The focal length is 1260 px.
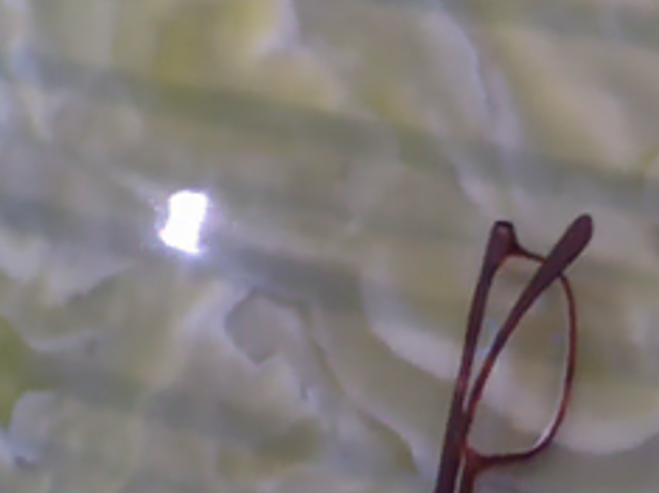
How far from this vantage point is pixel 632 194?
295 mm

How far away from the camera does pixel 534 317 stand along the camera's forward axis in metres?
0.299

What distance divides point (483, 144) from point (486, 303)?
39 millimetres

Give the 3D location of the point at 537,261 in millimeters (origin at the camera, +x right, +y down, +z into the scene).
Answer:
(49, 3, 296)

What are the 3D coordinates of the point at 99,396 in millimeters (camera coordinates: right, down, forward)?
(-60, 39, 338)

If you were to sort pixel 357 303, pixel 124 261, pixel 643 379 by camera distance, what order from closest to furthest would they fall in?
pixel 643 379 → pixel 357 303 → pixel 124 261

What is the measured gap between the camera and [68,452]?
1.111ft

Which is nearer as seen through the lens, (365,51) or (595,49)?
(595,49)

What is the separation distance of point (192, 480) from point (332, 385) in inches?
1.76

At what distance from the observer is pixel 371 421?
31.0 centimetres

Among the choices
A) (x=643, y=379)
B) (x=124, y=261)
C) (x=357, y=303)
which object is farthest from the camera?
(x=124, y=261)

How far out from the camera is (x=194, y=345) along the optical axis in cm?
33.0

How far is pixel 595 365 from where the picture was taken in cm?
29.1

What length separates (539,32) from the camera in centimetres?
31.0

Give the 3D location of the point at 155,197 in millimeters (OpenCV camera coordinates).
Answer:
(-45, -13, 341)

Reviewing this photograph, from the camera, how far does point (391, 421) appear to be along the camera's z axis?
12.12 inches

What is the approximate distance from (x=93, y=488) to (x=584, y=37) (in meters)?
0.170

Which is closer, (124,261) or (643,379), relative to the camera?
(643,379)

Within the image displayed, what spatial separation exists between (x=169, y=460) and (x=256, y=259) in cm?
5.6

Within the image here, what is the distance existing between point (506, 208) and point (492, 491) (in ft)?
0.225

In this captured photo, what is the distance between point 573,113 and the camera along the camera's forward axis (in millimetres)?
303

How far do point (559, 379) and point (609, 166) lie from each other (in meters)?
0.052

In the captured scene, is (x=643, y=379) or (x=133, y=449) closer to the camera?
(x=643, y=379)
